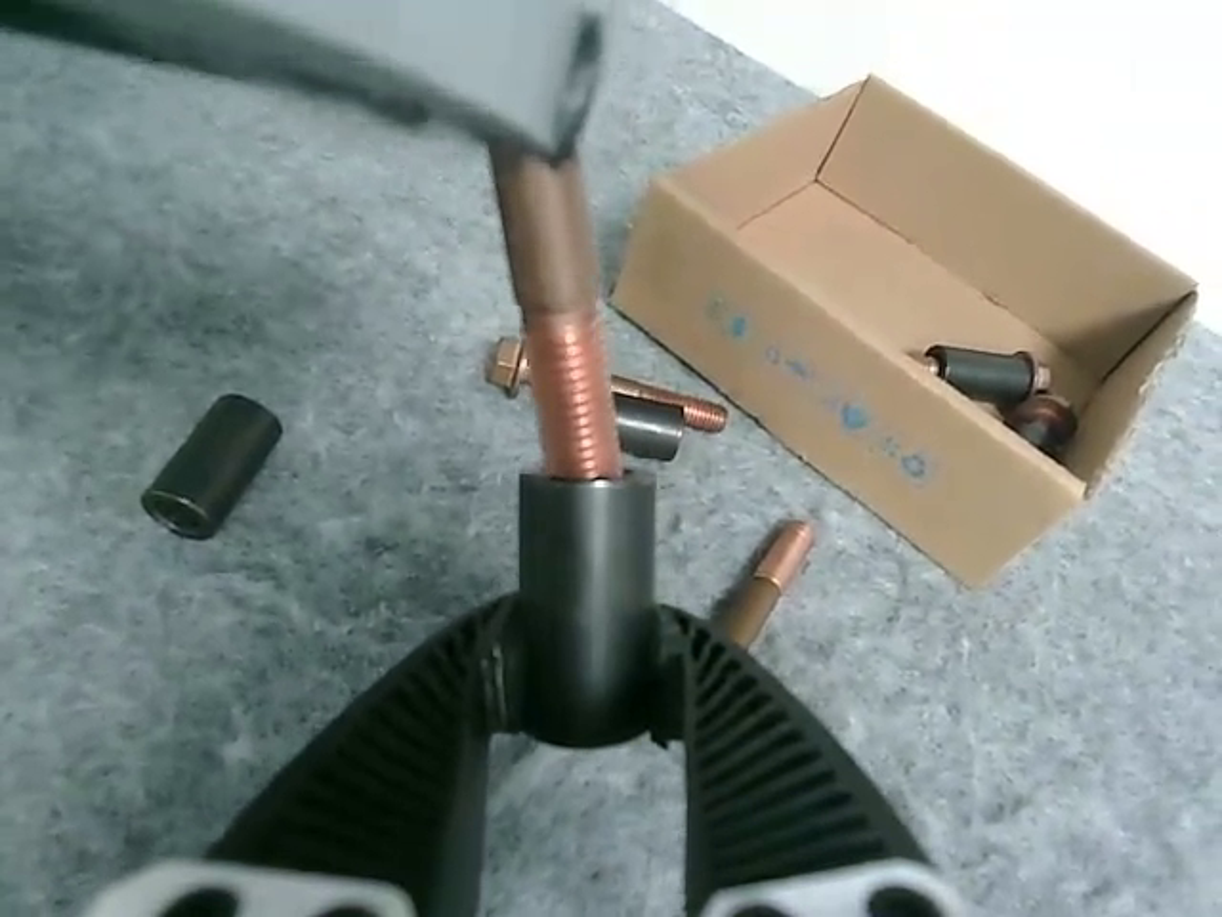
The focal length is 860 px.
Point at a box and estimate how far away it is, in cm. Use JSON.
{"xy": [854, 237], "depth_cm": 36.3}
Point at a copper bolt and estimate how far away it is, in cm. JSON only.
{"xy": [506, 367], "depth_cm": 25.1}
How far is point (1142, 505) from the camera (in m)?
0.307
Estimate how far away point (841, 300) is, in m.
0.333
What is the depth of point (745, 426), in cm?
27.9
